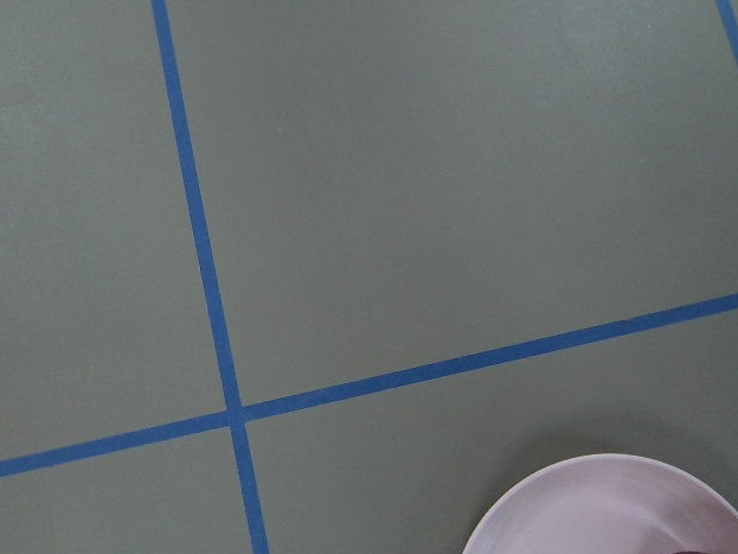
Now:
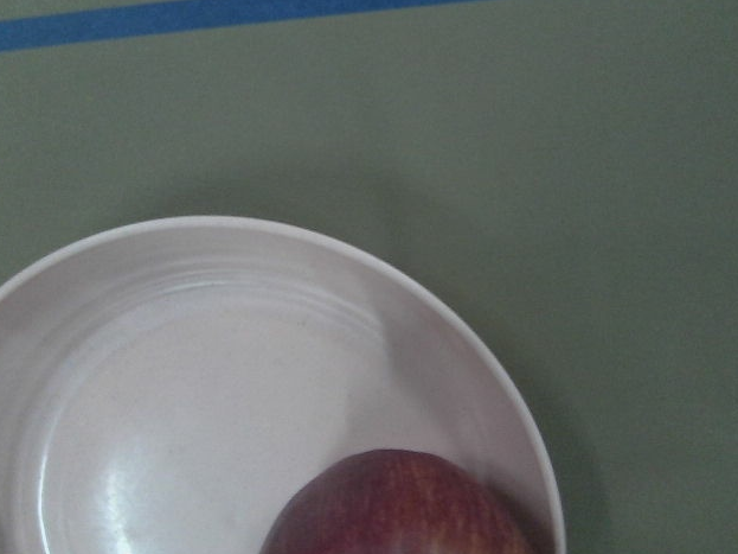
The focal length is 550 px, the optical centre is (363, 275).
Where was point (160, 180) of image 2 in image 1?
[527, 433]
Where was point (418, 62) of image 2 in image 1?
[643, 359]
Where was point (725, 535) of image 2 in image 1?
out of view
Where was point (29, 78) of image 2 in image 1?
[454, 390]
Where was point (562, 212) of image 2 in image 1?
[724, 421]
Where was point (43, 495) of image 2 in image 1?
out of view
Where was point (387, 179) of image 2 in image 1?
[639, 417]
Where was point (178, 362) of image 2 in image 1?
[558, 528]
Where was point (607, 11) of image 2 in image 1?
[722, 325]
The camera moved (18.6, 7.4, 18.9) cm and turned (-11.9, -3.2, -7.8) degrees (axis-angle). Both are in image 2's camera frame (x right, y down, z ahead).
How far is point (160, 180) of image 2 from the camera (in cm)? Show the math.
Same point in image 1: (527, 433)
Lens distortion: small
Without the rotation = (527, 433) rotated by (11.9, 3.2, 7.8) degrees = (539, 339)
Disparity in x = 539 − 160 = 379 px
Pixels from centre = 539 − 363 = 176 px
Depth = (focal length × move right − pixels from centre × move ahead) ÷ disparity = (550 × 18.6 − 176 × 18.9) ÷ 379 = (10230 − 3326.4) ÷ 379 = 6903.6 ÷ 379 = 18.2 cm
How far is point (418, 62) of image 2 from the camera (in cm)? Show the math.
Same point in image 1: (643, 359)
Lens distortion: small
Without the rotation = (643, 359) rotated by (11.9, 3.2, 7.8) degrees = (671, 285)
Disparity in x = 671 − 418 = 253 px
Pixels from centre = 671 − 363 = 308 px
Depth = (focal length × move right − pixels from centre × move ahead) ÷ disparity = (550 × 18.6 − 308 × 18.9) ÷ 253 = (10230 − 5821.2) ÷ 253 = 4408.8 ÷ 253 = 17.4 cm
